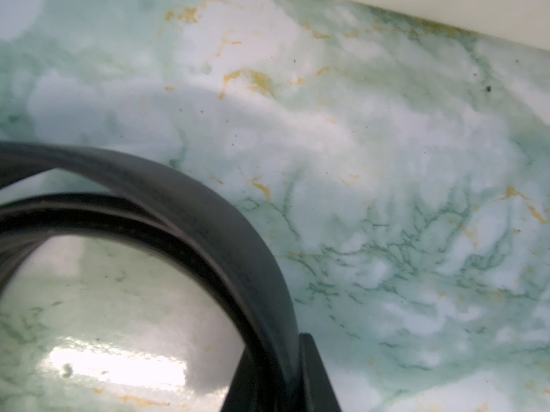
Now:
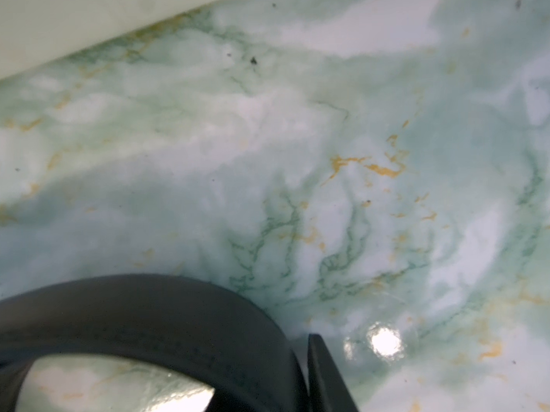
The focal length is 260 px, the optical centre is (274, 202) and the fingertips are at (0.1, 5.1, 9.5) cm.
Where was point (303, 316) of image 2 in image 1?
[439, 289]
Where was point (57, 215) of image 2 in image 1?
[305, 110]
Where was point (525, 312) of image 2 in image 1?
out of view
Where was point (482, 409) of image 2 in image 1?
out of view
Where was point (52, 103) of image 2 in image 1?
[343, 31]
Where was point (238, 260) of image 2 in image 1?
[414, 220]
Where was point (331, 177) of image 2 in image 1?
[502, 198]
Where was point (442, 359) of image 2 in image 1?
[518, 378]
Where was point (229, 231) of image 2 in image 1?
[418, 196]
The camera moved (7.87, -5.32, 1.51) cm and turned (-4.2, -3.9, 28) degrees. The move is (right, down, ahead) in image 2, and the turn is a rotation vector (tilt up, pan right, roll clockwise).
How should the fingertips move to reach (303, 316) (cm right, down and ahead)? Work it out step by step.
Same point in image 1: (439, 289)
Lens distortion: small
With the camera's turn undone = (439, 289) rotated by (4.2, 3.9, -28) degrees = (481, 178)
Parallax in x = 481 - 303 = 178 px
Pixels from centre = 481 - 274 = 207 px
Depth = (focal length × move right - pixels from centre × move ahead) / parallax = (260 × 7.87 - 207 × 1.51) / 178 = (2046.2 - 312.57) / 178 = 1733.63 / 178 = 9.7 cm
Right of the camera ≈ 1.1 cm
Down from the camera ≈ 4.0 cm
From the fingertips = (right, down, depth) - fingertips = (1.1, 4.0, 9.7) - (0.1, 5.1, 9.5) = (1.0, -1.1, 0.2) cm
Would the fingertips close on that exact spot? maybe
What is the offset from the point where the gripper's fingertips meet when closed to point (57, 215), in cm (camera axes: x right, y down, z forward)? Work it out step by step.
Same point in image 1: (305, 110)
Lens distortion: small
With the camera's turn undone = (305, 110) rotated by (4.2, 3.9, -28) degrees = (270, 80)
Parallax in x = 270 - 57 = 213 px
Pixels from centre = 270 - 274 = -4 px
Depth = (focal length × move right - pixels from centre × move ahead) / parallax = (260 × 7.87 - (-4) × 1.51) / 213 = (2046.2 - (-6.04)) / 213 = 2052.24 / 213 = 9.6 cm
Right of the camera = (x - centre x) × depth / focal length = (57 - 274) × 9.6 / 260 = -8.0 cm
Down from the camera = (y - centre y) × depth / focal length = (215 - 202) × 9.6 / 260 = 0.5 cm
From the fingertips = (right, down, depth) - fingertips = (-8.0, 0.5, 9.6) - (0.1, 5.1, 9.5) = (-8.1, -4.6, 0.1) cm
Would the fingertips close on that exact spot? no
